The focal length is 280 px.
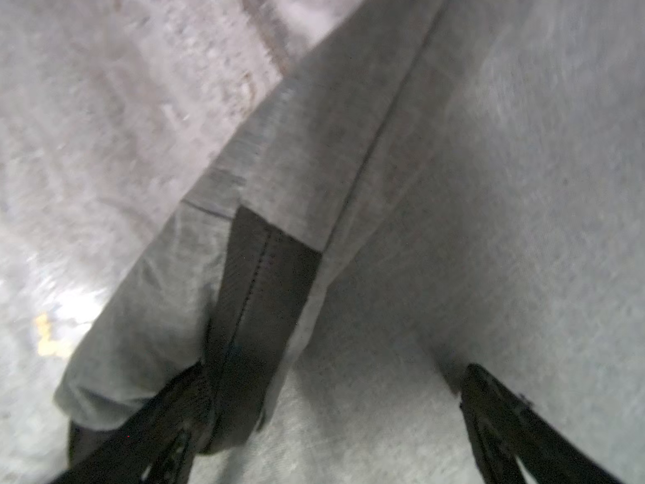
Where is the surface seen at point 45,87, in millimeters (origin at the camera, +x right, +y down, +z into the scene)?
(-91, -48, 95)

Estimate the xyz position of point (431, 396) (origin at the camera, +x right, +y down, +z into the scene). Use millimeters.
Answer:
(42, 55, 106)

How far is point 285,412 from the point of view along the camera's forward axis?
10.7 centimetres

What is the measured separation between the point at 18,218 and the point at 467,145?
15.5cm

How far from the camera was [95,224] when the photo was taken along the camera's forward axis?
0.104m

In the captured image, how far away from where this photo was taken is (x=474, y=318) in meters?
0.103

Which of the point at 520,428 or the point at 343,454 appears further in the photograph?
the point at 343,454

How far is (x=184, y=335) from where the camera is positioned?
9.4cm

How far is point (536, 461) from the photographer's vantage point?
0.206 feet

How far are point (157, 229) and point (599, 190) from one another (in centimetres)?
16.3

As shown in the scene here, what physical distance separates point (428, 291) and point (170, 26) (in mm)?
130

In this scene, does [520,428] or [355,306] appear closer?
[520,428]

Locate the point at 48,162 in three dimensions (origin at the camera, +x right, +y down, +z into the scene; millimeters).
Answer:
(-92, -25, 98)

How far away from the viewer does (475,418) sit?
8.9 cm

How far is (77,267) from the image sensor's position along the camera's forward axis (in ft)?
0.341

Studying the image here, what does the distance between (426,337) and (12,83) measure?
0.161 metres

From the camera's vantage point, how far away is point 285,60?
0.110 meters

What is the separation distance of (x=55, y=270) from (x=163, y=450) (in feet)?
0.226

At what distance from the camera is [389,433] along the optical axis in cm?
10.8

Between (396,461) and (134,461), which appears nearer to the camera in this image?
(134,461)

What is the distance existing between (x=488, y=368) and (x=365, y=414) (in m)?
0.049
